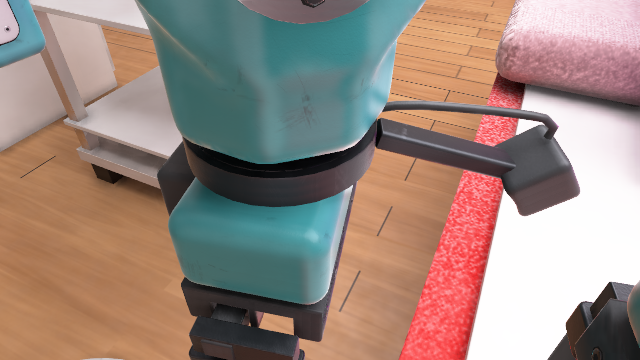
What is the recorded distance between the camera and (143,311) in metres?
0.973

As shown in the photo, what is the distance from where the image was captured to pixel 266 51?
0.313 ft

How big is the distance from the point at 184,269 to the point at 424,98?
1.695 metres

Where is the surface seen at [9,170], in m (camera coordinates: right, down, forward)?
(-1.005, -0.031, 1.362)

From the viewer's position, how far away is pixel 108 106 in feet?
4.083

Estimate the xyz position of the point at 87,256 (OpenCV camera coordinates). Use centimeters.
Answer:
(-60.5, 19.9, 109.5)

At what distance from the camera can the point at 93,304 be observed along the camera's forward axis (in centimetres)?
98.7

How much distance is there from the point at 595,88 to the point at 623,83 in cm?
3.4

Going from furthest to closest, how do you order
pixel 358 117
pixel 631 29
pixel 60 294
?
pixel 60 294
pixel 631 29
pixel 358 117

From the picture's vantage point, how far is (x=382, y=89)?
0.427ft

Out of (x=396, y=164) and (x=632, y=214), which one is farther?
(x=396, y=164)

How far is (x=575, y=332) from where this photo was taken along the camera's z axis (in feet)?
0.354

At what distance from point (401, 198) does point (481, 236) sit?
813 millimetres

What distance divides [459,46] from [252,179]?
7.340ft

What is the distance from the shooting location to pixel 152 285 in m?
1.028

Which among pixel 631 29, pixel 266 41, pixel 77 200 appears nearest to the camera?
pixel 266 41

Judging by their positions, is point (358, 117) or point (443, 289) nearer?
point (358, 117)

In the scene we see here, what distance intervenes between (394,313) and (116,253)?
28.60 inches

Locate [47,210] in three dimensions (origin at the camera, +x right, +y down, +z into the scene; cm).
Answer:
(-79.2, 8.9, 122.4)

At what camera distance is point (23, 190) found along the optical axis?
4.229ft

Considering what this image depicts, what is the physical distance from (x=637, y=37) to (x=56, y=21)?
167.8 centimetres

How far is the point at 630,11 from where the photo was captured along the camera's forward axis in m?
0.703

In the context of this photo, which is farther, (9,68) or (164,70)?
(9,68)
